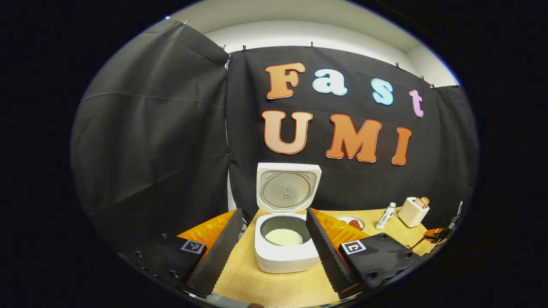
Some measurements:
The estimated distance from the surface at <192, 174> to the surface at <184, 193> is 5.0 inches.
The surface at <364, 191> appears at a camera distance of 29.9 inches.
From where the picture was taken, the surface at <217, 80> is about 30.9 inches away.
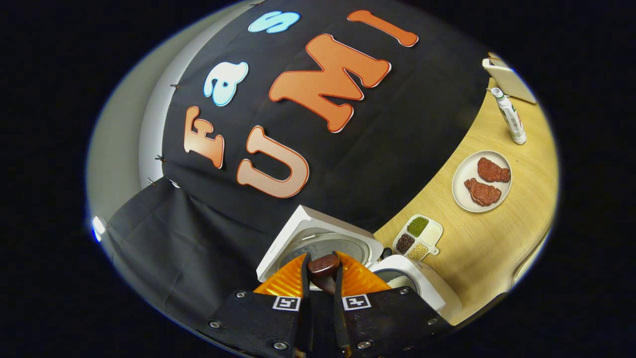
The estimated distance from the surface at <243, 70> to the surface at <307, 275> is 27.6 inches.
The surface at <322, 208> appears at a camera distance of 28.3 inches.
From where the picture was taken, the surface at <307, 275> is about 4.0 inches away.
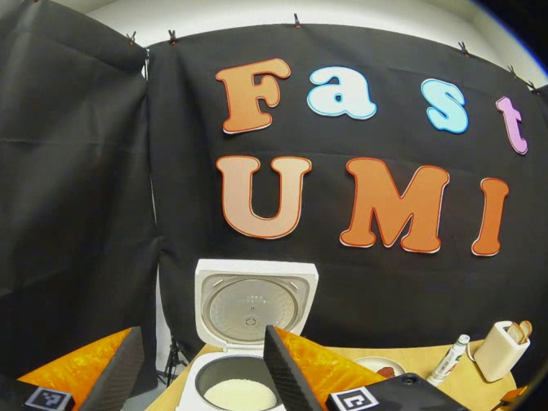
The estimated distance from the surface at <90, 320> to the surface at <166, 179> is 26.0 inches.
The surface at <194, 44> appears at a camera distance of 36.0 inches.
From where the picture was taken, the surface at <166, 179> is about 37.6 inches away.
